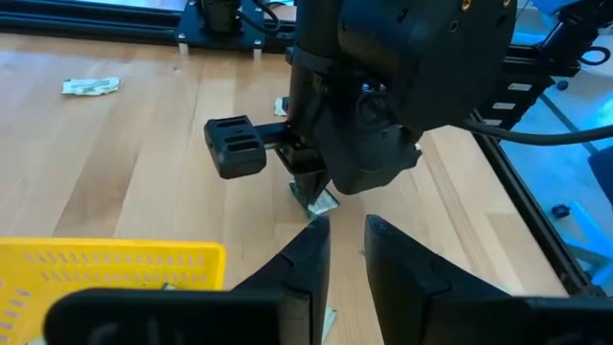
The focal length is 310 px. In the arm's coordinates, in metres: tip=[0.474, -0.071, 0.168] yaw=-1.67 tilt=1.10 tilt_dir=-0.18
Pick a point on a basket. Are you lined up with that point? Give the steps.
Basket: pixel (52, 267)
Going straight down, the gripper lands: below the image
Error right in the image ≈ -0.174 m
Error up in the image ≈ 0.038 m
Image right, in the arm's axes = (cos(yaw), sin(yaw)) = (cos(-1.67), sin(-1.67)) = (-0.099, -0.995)
Image up, in the arm's axes = (-sin(yaw), cos(yaw)) = (0.995, -0.099)
Move = error right × image right + error up × image up = -0.174 × (-0.099, -0.995) + 0.038 × (0.995, -0.099) = (0.055, 0.169) m
Goal = tip + move = (0.474, -0.071) + (0.055, 0.169) = (0.529, 0.098) m
Length of the move = √(0.055² + 0.169²) = 0.178 m
Lined up (within 0.02 m)? 0.178 ≥ 0.02, so no
